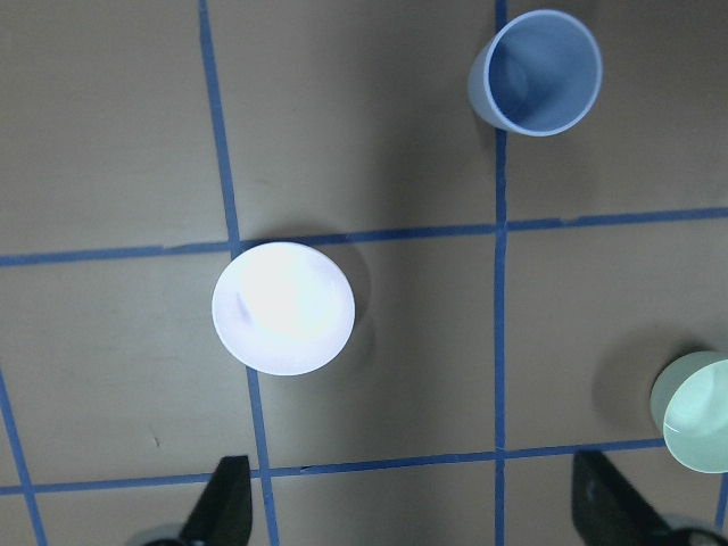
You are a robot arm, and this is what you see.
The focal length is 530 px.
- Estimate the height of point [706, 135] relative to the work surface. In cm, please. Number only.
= 0.0
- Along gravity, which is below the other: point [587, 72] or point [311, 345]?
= point [311, 345]
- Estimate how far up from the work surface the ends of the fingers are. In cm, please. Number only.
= 32.5
